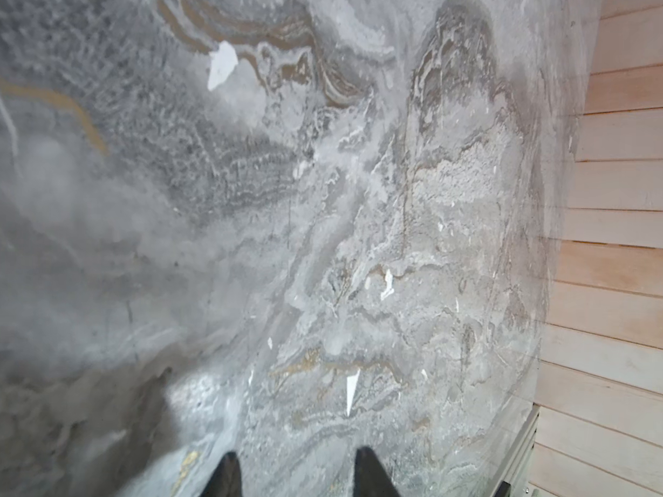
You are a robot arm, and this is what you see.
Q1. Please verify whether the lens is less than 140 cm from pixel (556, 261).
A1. Yes

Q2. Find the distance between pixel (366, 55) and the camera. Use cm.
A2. 14.1 cm.

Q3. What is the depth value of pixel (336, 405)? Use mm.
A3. It's roughly 156 mm from the lens.

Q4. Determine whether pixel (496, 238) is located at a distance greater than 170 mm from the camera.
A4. Yes

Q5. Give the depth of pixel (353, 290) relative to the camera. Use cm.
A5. The depth is 15.5 cm.

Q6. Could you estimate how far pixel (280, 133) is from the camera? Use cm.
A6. 11.2 cm or so.

